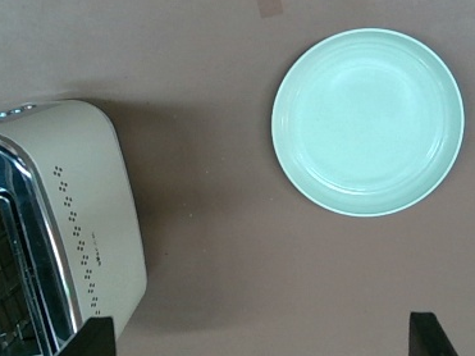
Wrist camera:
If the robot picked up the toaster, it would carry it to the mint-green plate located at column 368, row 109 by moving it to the right in the frame.
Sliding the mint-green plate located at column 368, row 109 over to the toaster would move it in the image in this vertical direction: down.
